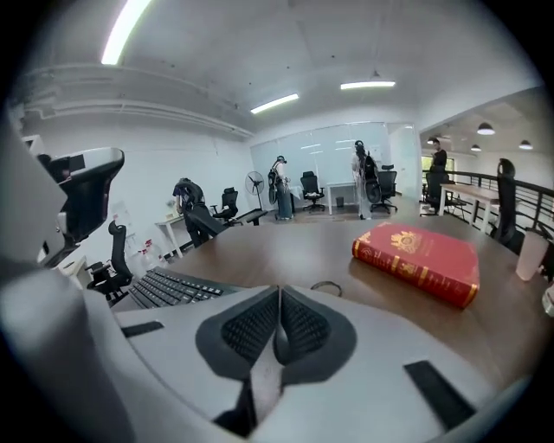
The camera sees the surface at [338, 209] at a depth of 10.9 ft.
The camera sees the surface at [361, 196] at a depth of 7.5 ft.
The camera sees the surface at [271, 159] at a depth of 13.4 ft.
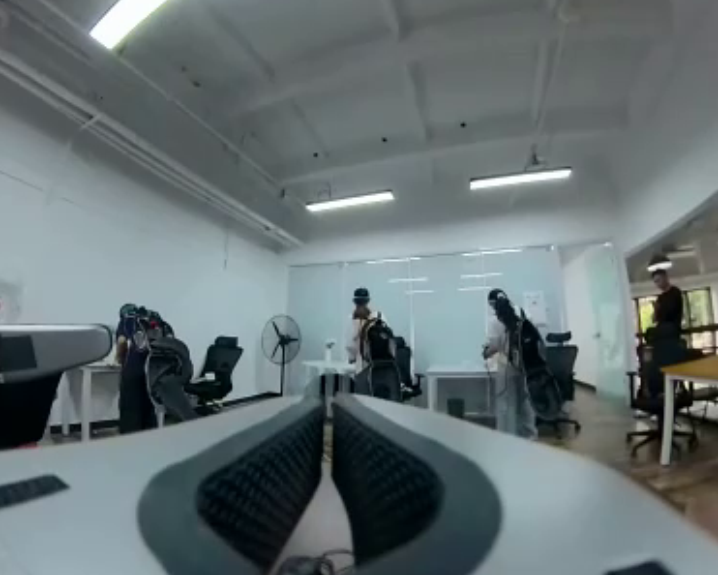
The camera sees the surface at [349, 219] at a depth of 16.1 ft.
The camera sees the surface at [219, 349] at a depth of 11.5 ft.
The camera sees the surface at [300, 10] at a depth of 6.0 ft.
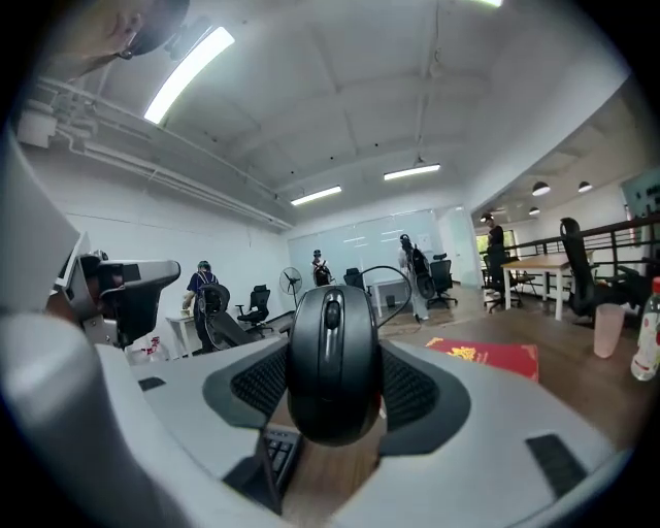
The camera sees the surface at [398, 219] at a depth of 12.4 ft.
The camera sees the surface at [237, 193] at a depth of 10.1 ft.
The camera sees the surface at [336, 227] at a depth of 14.2 ft.
